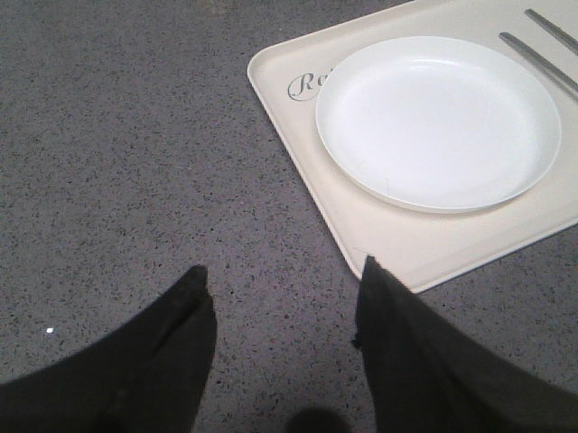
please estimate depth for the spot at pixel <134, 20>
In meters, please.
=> Approx. 0.478 m.
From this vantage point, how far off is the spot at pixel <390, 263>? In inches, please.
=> Approx. 11.7 in.
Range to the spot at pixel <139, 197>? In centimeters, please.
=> Approx. 34.4 cm.
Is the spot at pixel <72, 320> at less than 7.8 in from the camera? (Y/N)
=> N.
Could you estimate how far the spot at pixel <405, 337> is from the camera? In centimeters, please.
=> Approx. 8.9 cm.
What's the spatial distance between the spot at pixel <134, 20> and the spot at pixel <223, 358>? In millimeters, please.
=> Approx. 377 mm.
